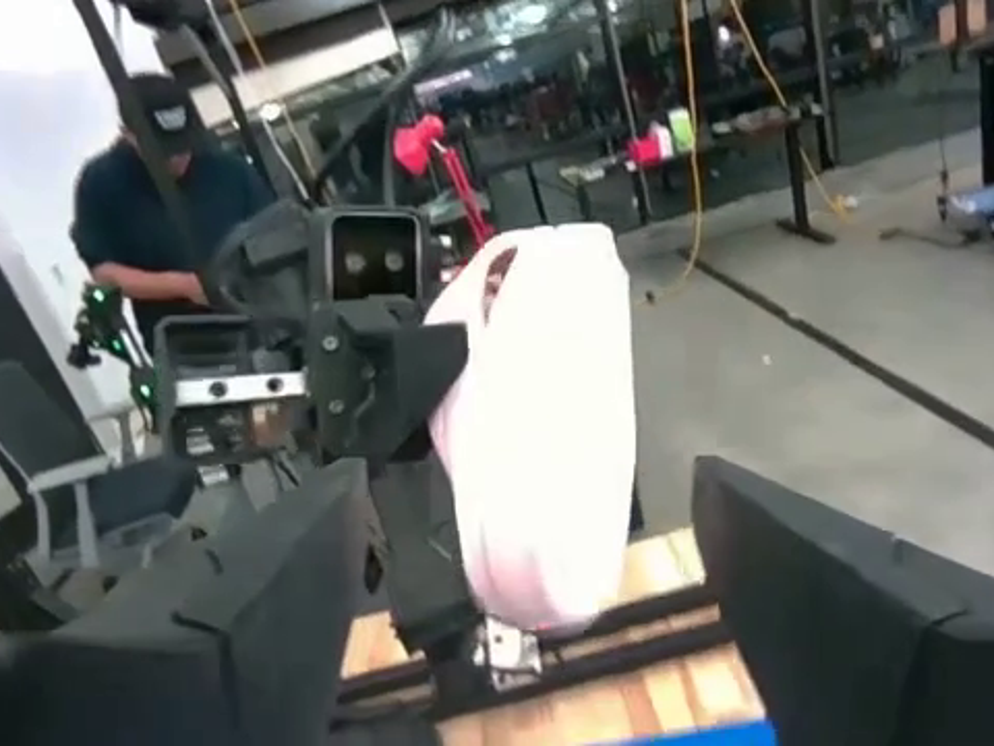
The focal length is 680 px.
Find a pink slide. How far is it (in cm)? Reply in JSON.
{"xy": [533, 425], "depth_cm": 19.2}
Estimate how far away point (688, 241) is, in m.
4.956
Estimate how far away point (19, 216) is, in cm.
342.1
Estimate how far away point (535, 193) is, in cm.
494.1
